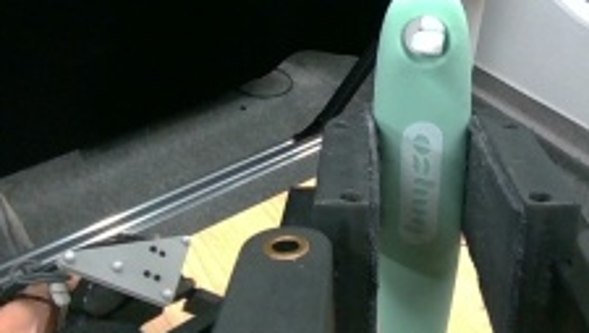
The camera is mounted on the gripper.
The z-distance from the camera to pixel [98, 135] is 1559mm.
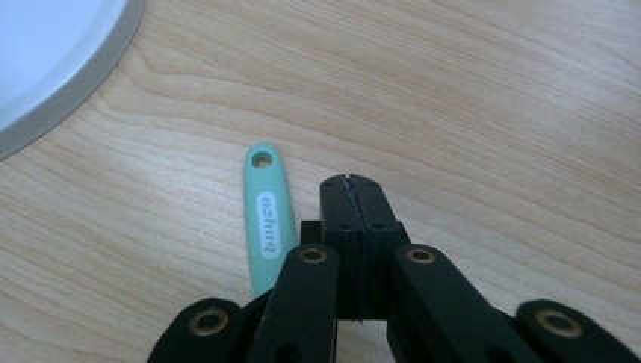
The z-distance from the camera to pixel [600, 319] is 113mm.
